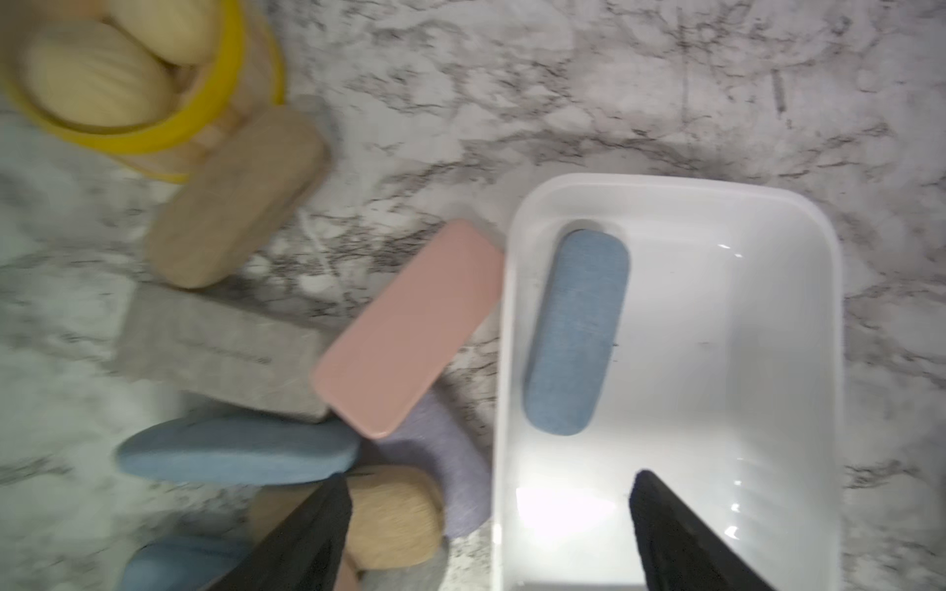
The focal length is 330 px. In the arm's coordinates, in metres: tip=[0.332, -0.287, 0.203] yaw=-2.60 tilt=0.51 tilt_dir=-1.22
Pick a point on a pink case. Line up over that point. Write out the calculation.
Pink case: pixel (386, 360)
Going straight down, the gripper lands at: (458, 370)
Gap right in the picture ≈ -0.050 m
Gap up in the picture ≈ 0.017 m
Picture right, in the arm's axes = (cos(yaw), sin(yaw)) = (cos(-2.60), sin(-2.60)) = (-0.857, -0.516)
Picture up, in the arm's axes = (-sin(yaw), cos(yaw)) = (0.516, -0.857)
Move = gap right · picture right + gap up · picture up = -0.050 · (-0.857, -0.516) + 0.017 · (0.516, -0.857) = (0.052, 0.011) m
Target = tip + move = (0.332, -0.287) + (0.052, 0.011) = (0.384, -0.276) m
Distance to move = √(0.052² + 0.011²) = 0.053 m
Lined up before moving (within 0.02 m)? 0.053 ≥ 0.02, so no
